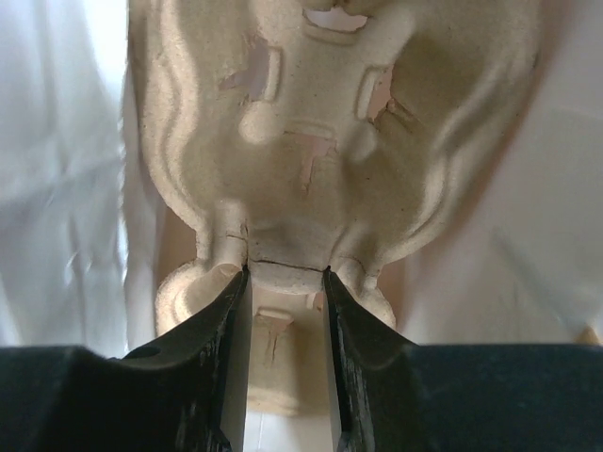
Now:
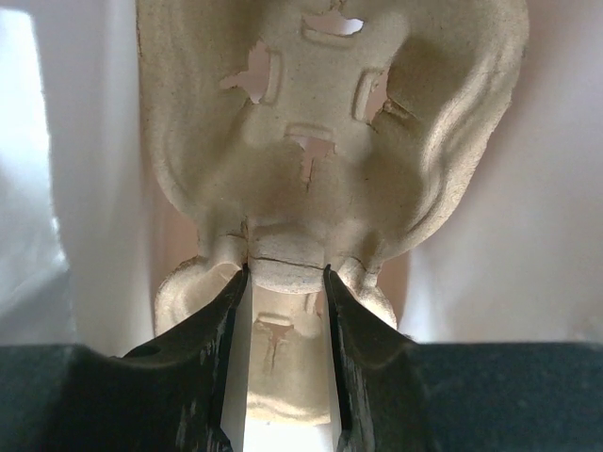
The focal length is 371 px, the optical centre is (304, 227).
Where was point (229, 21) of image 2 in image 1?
moved
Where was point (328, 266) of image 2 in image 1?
moved
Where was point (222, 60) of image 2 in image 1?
moved
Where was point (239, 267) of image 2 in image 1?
moved
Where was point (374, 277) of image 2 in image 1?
moved
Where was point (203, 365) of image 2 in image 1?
on the gripper
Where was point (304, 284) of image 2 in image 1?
moved
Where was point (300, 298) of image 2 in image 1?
moved
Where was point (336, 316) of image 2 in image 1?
on the gripper
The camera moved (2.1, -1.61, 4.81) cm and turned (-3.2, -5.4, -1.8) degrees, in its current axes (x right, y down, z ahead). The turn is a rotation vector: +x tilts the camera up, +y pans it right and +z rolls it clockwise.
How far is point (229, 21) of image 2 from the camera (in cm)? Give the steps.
Match in image 1: it moved, so can't triangulate
Depth ≈ 11.2 cm
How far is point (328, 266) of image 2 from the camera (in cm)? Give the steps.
Match in image 1: it moved, so can't triangulate
Depth ≈ 14.1 cm
